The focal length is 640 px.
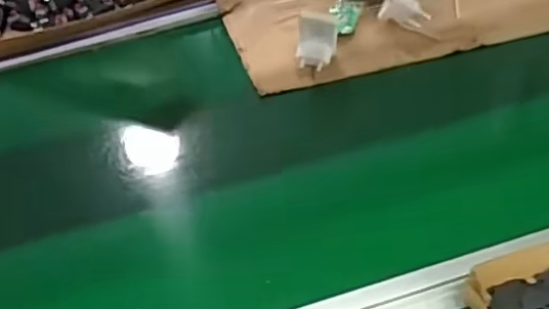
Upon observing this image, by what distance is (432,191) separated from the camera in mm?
1009

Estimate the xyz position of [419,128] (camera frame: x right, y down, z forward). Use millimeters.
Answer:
(224, -39, 1057)

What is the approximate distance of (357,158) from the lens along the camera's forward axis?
3.432ft

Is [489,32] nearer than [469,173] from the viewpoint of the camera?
Yes

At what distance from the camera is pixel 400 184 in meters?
1.025

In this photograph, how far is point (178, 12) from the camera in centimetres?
76.4

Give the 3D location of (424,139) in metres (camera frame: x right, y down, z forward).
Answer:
(0.231, -0.021, 1.052)

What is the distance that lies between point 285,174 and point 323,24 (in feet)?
1.260

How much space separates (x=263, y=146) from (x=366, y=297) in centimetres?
54.5

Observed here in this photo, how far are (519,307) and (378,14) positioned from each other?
39.2cm

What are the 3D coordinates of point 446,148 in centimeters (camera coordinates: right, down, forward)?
(26.0, -0.6, 103.6)

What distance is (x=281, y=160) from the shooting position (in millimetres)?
1017

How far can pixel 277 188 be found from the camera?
1011 millimetres

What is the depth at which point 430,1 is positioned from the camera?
77.3cm

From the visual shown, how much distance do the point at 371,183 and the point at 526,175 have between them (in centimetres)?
21.6

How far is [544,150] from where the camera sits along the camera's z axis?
97.1 cm

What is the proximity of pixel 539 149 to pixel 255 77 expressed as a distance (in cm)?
49.8

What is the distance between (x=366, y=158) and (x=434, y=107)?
13.0 centimetres

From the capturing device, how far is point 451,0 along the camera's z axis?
77.3 centimetres
